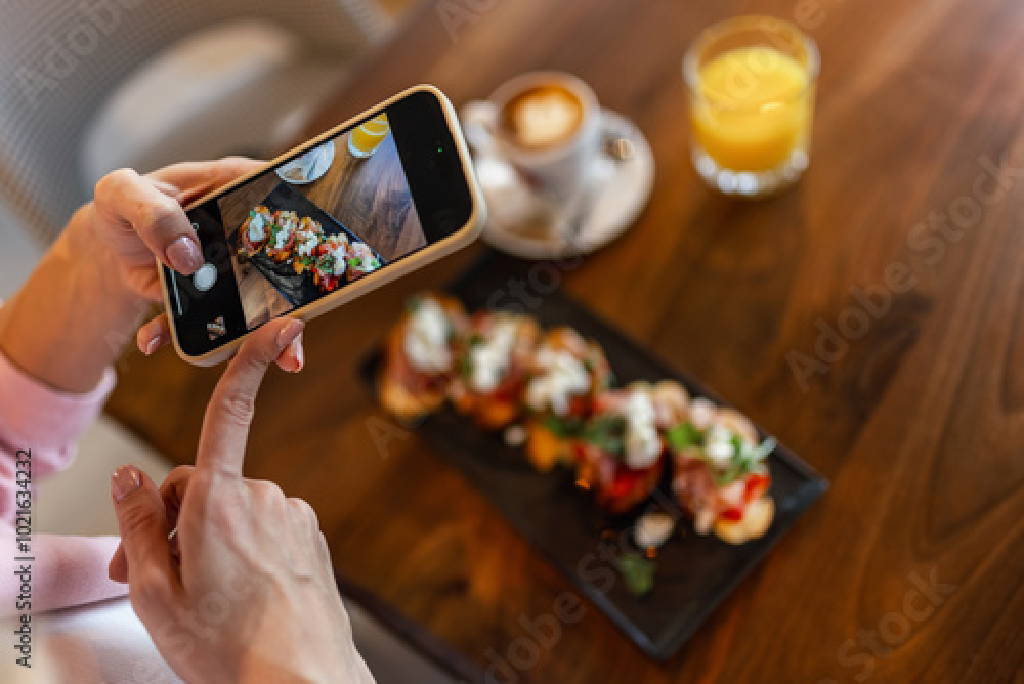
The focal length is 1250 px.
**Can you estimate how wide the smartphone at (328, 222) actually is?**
7.2 centimeters

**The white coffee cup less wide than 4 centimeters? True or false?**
false

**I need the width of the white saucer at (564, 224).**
12.8 centimeters

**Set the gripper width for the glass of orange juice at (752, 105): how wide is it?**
8.3 centimeters

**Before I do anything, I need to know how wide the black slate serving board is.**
14.1 centimeters

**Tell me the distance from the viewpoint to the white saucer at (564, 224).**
88.1 centimeters

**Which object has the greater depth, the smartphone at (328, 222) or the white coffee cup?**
the white coffee cup

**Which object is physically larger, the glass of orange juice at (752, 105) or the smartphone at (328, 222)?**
the smartphone

